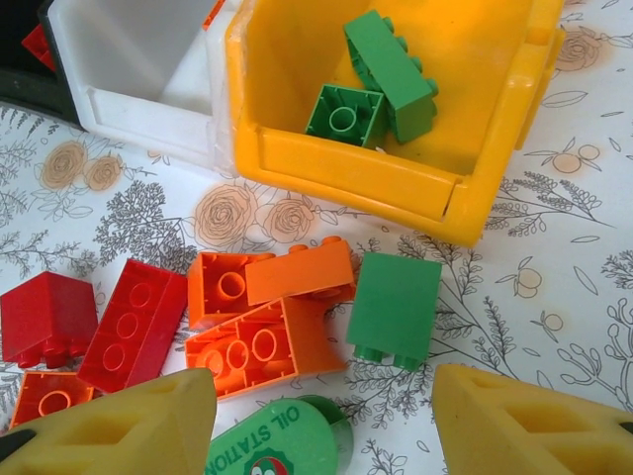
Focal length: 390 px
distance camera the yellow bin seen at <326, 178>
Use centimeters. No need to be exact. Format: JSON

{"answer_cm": 17}

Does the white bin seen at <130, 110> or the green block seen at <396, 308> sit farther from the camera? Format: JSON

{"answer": "white bin"}

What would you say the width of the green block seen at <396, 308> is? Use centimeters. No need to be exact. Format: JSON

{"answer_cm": 3}

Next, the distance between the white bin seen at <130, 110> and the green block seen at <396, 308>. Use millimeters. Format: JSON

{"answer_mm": 181}

